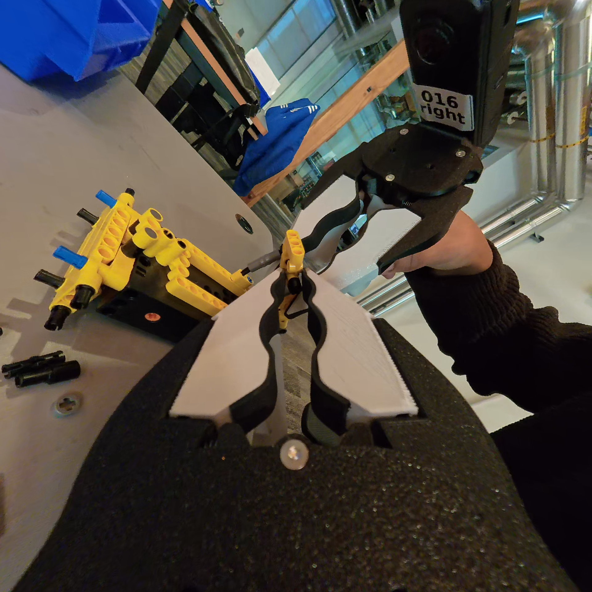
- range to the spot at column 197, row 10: 38 in
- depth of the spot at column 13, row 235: 4 in
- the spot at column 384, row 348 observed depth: 3 in
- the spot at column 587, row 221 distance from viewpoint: 86 in
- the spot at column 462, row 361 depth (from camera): 12 in
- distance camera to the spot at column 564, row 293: 79 in
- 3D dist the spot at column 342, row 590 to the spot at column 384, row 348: 2 in
